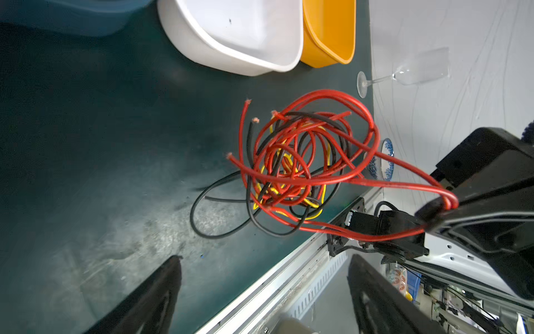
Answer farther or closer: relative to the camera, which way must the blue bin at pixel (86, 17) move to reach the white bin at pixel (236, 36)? Farther.
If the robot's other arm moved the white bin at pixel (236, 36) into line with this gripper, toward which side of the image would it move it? Right.
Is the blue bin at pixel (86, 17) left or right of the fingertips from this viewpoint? Left.
